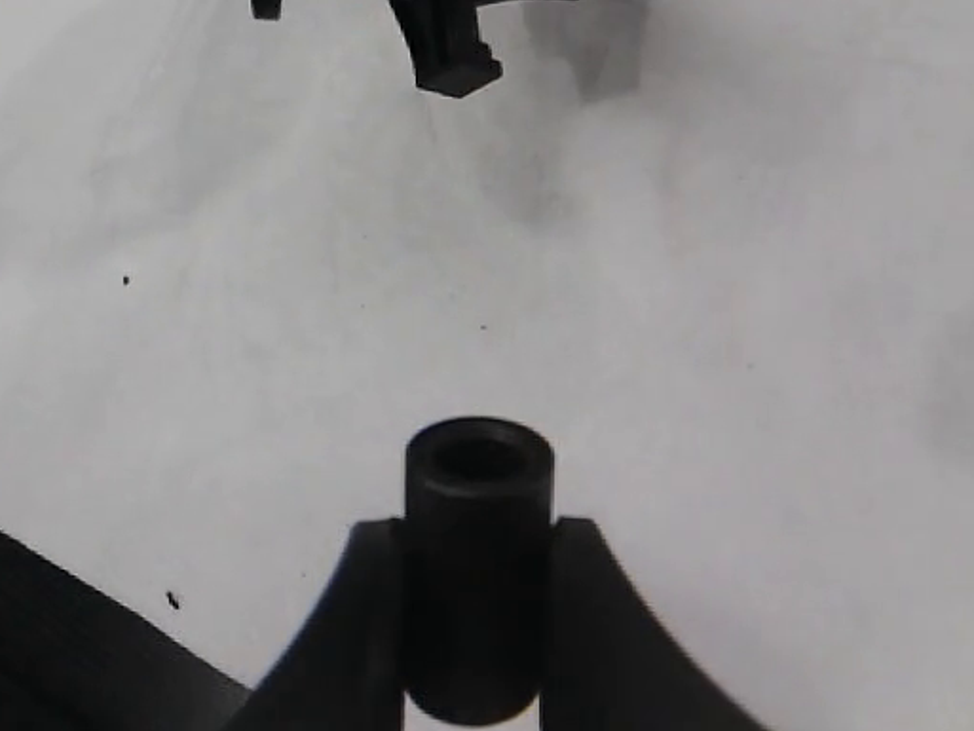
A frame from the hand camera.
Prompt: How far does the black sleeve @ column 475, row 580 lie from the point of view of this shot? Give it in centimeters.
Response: 10.2 cm

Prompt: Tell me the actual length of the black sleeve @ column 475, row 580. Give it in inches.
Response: 1.4 in

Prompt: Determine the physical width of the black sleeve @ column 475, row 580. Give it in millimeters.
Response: 16 mm

